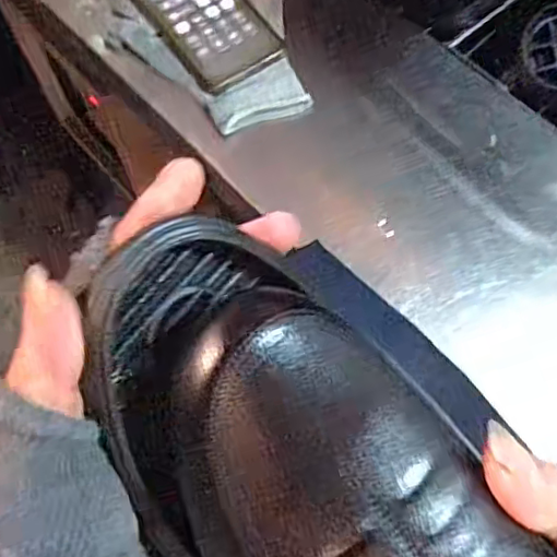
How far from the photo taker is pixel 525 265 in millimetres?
477

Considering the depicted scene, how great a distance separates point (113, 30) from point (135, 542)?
18.12 inches

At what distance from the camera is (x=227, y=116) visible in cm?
51.0

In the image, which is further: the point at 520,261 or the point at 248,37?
the point at 248,37

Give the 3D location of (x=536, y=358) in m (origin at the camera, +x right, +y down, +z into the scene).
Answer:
(0.178, 0.055, 0.459)

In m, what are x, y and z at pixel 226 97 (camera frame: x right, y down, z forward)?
(-0.042, -0.145, 0.522)

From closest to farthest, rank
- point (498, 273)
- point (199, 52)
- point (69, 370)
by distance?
1. point (69, 370)
2. point (498, 273)
3. point (199, 52)

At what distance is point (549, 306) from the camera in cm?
47.0

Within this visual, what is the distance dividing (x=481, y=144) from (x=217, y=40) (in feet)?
0.757

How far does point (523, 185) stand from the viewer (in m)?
0.500

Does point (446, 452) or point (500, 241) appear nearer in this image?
point (446, 452)

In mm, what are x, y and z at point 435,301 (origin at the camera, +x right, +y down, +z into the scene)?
(111, 16, 467)

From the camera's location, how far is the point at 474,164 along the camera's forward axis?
50.5 cm

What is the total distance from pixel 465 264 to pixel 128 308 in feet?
1.047

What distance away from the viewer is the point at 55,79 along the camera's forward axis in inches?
35.27

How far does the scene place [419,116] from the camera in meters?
0.519

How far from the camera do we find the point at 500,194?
0.496 metres

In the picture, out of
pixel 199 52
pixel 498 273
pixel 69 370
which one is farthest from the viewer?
pixel 199 52

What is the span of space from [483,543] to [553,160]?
0.377m

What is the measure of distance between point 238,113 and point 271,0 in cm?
13.1

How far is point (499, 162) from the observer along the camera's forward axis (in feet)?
1.659

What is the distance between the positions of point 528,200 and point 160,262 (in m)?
0.361
